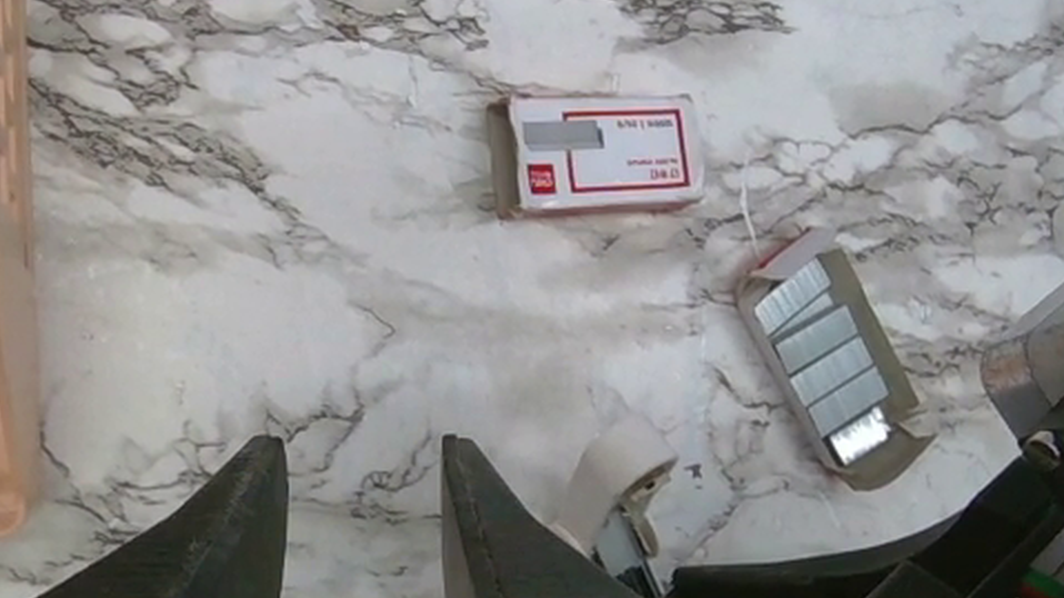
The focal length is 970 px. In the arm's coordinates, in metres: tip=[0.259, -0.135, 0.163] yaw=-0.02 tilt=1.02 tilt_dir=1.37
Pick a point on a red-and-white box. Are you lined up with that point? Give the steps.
Red-and-white box: at (591, 152)
Spot straight below the gripper: (244, 455)
Offset right in the image ≈ 0.108 m
Offset up in the image ≈ 0.098 m
Image right, in the arm's axes = (cos(yaw), sin(yaw)) = (cos(-0.02), sin(-0.02)) = (1.000, -0.020)
Image up, in the arm's axes = (-sin(yaw), cos(yaw)) = (0.020, 1.000)
Move = offset right · image right + offset up · image up = 0.108 · (1.000, -0.020) + 0.098 · (0.020, 1.000) = (0.110, 0.096) m
New position = tip + move = (0.259, -0.135) + (0.110, 0.096) = (0.369, -0.039) m
Distance to move = √(0.110² + 0.096²) = 0.146 m
Lined up (within 0.02 m)? 0.146 ≥ 0.02, so no
